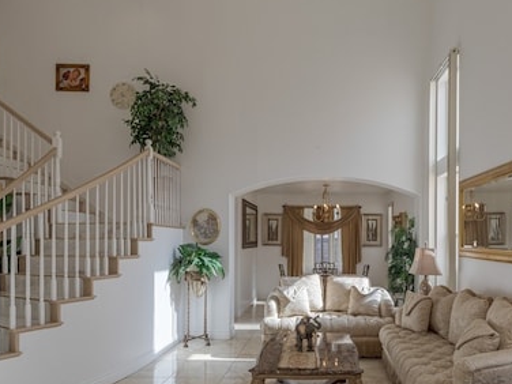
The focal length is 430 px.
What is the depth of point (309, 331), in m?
3.977
